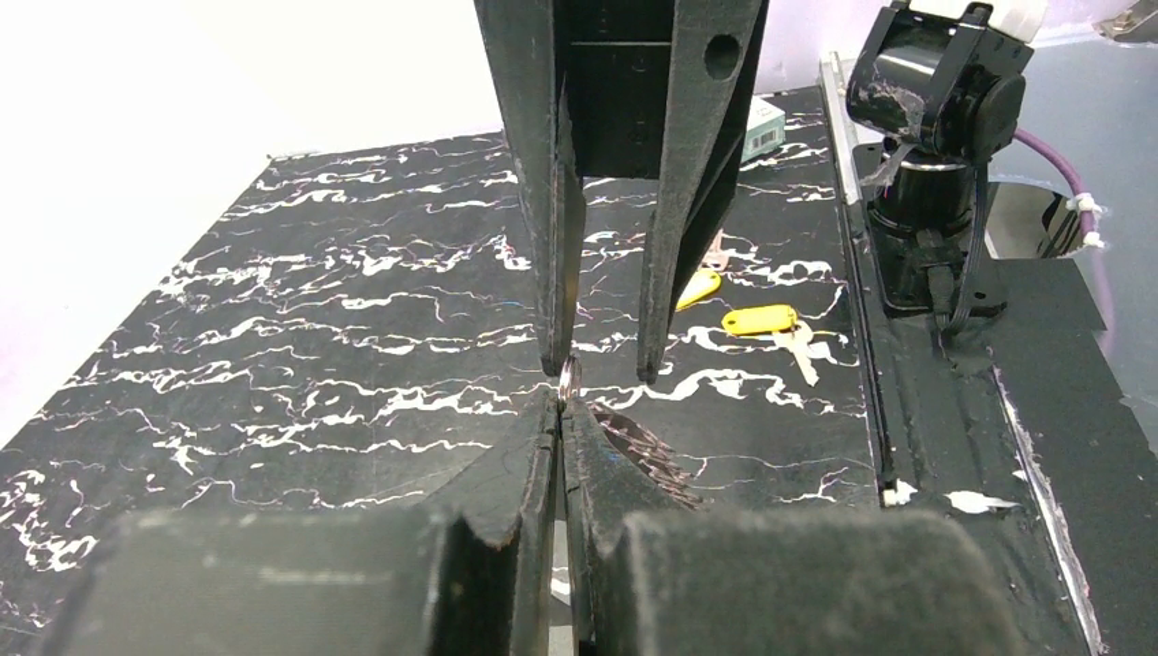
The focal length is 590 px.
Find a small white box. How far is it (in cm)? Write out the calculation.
Location: (765, 115)
Opposite edges: (762, 154), (770, 104)
Size in the image = sqrt((770 - 762)**2 + (154 - 104)**2) = 51 px
Physical size ~ 4.5 cm
Depth = focal length * physical size / size in the image = 590 * 4.5 / 51 = 52.1 cm
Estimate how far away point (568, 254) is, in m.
0.155
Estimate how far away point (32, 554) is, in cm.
42.5
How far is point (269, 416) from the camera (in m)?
0.465
